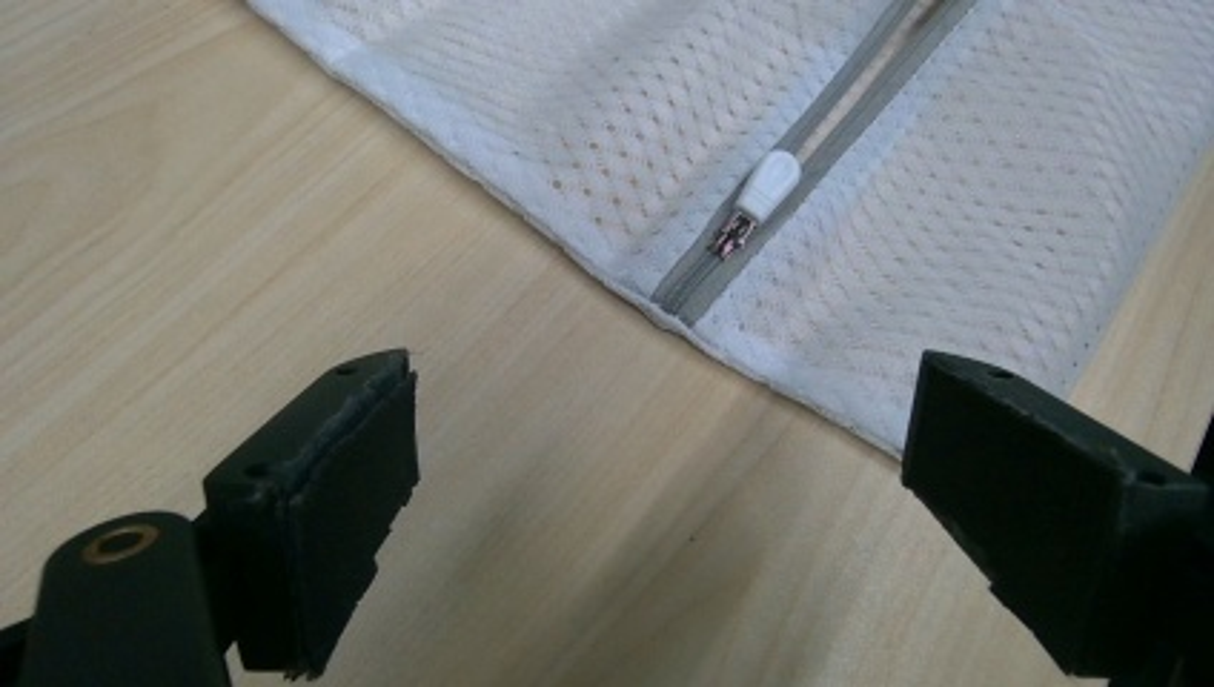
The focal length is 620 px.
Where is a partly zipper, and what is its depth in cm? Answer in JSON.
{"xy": [711, 264], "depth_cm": 15.3}
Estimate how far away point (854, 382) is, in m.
0.14
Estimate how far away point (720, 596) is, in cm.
12.6
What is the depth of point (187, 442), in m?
0.13
